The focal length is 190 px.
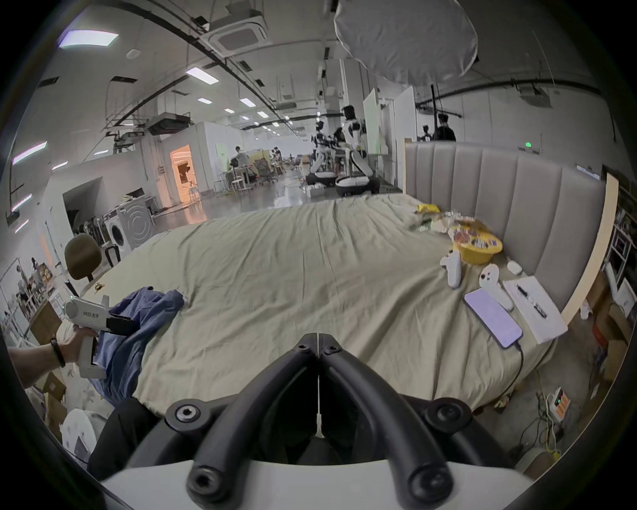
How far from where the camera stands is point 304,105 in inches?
239.13

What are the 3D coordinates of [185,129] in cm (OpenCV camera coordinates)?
(-503.4, -475.5, 489.9)

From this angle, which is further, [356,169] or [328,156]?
[328,156]

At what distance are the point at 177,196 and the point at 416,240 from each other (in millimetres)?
8205

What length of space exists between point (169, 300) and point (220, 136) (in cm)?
802.6

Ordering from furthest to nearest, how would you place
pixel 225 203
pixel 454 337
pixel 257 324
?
pixel 225 203 > pixel 257 324 > pixel 454 337

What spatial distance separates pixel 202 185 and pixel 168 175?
1.639 m

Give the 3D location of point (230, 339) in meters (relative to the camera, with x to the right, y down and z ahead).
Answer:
(-0.176, 0.168, 0.326)

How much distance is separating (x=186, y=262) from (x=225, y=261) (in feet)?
0.653

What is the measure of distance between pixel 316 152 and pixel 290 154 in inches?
128.64

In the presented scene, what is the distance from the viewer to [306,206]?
107.1 cm

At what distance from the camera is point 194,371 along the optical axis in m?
0.257

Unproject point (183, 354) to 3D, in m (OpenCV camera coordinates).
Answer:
(-0.277, 0.203, 0.287)

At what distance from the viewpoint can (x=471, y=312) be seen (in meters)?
0.305

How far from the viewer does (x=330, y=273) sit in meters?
0.490

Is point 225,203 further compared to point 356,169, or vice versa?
point 225,203

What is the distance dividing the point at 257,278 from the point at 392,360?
390 millimetres

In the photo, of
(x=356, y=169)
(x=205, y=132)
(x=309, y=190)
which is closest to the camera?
(x=356, y=169)

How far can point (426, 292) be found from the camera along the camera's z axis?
38.3 centimetres

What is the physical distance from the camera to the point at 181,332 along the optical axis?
0.338 metres

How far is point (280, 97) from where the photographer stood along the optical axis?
19.018 ft

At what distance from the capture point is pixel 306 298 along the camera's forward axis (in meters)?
0.416

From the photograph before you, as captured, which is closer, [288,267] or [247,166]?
[288,267]
